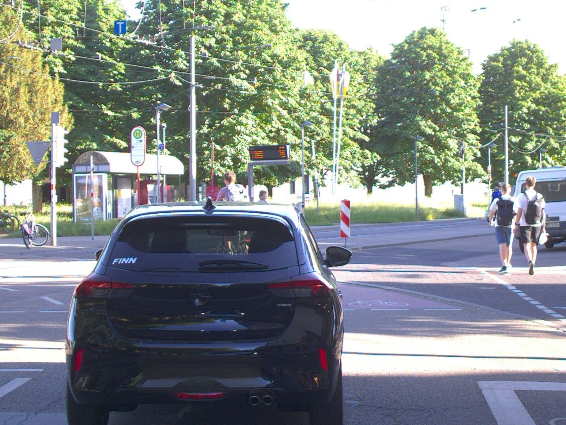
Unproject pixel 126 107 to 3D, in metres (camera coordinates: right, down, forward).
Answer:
(-9.06, -6.06, 79.73)

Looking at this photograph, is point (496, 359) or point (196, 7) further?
point (196, 7)

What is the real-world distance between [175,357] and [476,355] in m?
5.79

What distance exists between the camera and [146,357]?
780 cm

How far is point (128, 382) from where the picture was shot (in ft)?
26.0

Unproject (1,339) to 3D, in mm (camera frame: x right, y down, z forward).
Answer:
(-2868, 1281, 14031)

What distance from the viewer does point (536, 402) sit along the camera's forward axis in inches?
393

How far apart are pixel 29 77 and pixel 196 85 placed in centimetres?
1313

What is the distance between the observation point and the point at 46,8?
6489 centimetres

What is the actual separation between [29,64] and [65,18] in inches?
422

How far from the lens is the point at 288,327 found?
310 inches

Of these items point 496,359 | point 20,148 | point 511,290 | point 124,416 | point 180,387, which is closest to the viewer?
point 180,387

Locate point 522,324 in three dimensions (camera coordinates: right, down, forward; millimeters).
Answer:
(2778, 1295, 15862)

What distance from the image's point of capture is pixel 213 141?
67.3 m

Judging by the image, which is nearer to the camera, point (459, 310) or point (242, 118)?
point (459, 310)

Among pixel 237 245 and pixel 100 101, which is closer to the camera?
pixel 237 245

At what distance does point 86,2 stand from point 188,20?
520 cm

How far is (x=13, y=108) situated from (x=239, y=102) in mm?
12753

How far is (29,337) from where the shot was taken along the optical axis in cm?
1429

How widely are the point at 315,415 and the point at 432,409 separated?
5.53 feet

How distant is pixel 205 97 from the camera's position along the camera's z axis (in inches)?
2278

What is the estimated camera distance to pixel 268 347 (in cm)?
780

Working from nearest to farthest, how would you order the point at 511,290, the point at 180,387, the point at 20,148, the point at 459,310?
the point at 180,387, the point at 459,310, the point at 511,290, the point at 20,148
